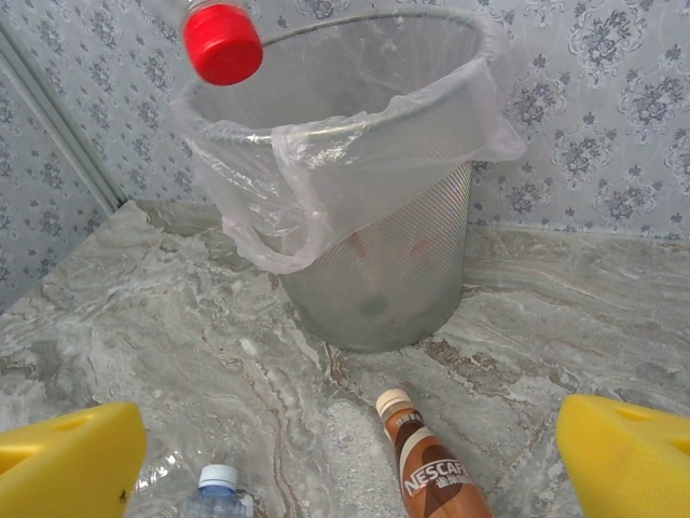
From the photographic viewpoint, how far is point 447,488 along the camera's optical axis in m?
0.300

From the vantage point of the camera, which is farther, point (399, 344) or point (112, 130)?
point (112, 130)

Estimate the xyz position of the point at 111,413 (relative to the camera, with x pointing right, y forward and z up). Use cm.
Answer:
(-4.7, 8.4, -3.1)

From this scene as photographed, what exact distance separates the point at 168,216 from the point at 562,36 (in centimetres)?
65.2

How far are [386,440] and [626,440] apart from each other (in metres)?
0.352

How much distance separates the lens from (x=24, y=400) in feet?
1.684

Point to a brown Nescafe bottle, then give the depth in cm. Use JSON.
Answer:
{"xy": [430, 476], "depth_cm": 31.0}

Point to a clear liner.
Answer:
[323,151]

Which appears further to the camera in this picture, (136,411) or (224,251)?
(224,251)

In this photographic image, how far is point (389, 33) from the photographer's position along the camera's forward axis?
17.29 inches

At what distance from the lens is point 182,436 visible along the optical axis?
43.9 cm

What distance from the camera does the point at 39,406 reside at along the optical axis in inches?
19.82

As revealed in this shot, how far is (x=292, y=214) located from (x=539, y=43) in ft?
1.081

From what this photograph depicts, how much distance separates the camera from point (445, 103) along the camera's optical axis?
0.914 ft

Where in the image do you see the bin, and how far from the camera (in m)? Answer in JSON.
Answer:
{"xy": [376, 269], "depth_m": 0.388}

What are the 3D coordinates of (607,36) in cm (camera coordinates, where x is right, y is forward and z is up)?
(25.3, 40.4, 21.6)

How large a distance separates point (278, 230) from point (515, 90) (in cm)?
32.5

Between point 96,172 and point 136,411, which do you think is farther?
point 96,172

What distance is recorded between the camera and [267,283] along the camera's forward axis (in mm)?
583

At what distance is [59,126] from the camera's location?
2.450 ft
